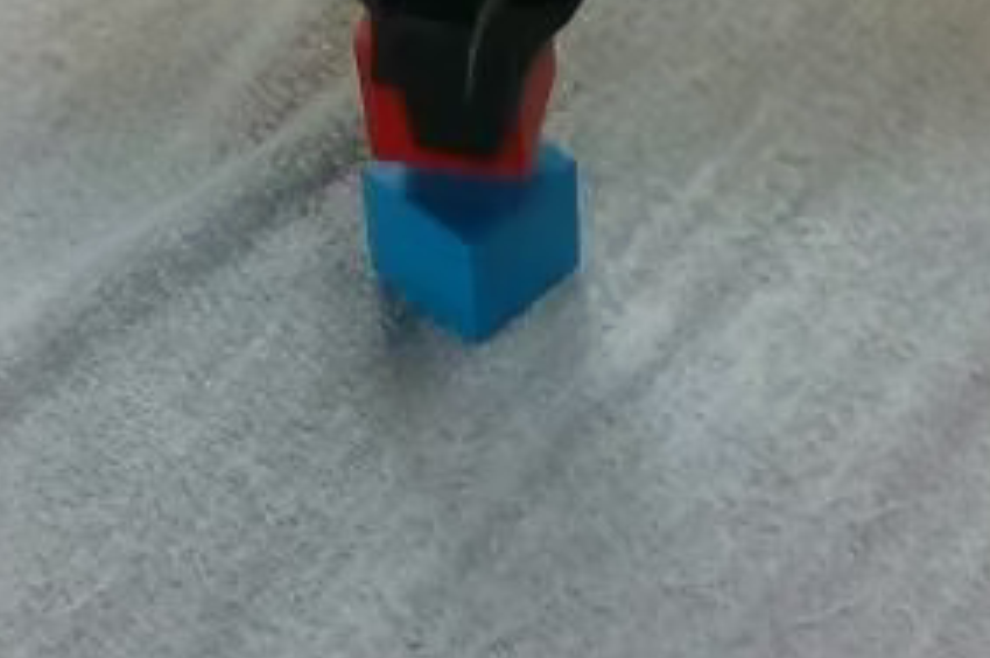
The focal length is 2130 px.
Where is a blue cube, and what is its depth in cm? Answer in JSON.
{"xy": [470, 250], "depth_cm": 51.7}
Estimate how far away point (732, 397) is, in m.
0.530
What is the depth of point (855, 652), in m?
0.482
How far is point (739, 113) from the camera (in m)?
0.597
